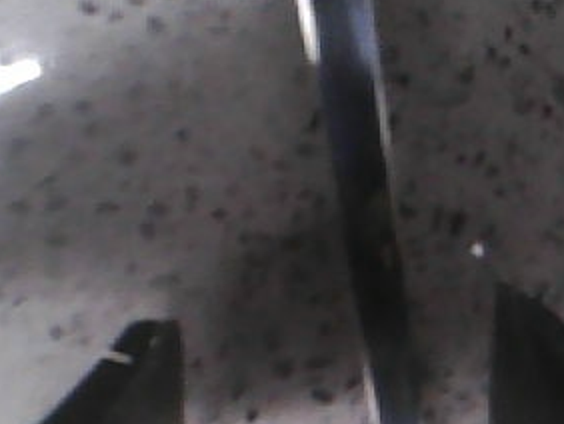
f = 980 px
Estimate the distance from the camera to the spot at [561, 121]. A rough figure will do. Approximately 13 cm.
How far would I have to move to get from the spot at [51, 293] to the spot at [199, 337] in a straight line? A rough figure will do. ~2 cm
The spot at [383, 305] or the spot at [165, 401], farther from camera? The spot at [383, 305] is further away.
how far is the spot at [383, 305] from the spot at [561, 121] in real life
A rough figure will do. Around 3 cm, point to point.
From the camera, how far is the spot at [199, 337]? A rough figure will do. About 13 cm.
What's the as-the-crow-flies distance from the spot at [111, 67] to the spot at [165, 401]? A rough figure will do. approx 4 cm
